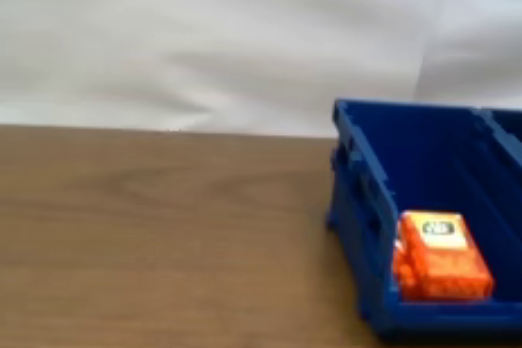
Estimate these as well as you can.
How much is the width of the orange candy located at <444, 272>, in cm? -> I'd say 4.5 cm.
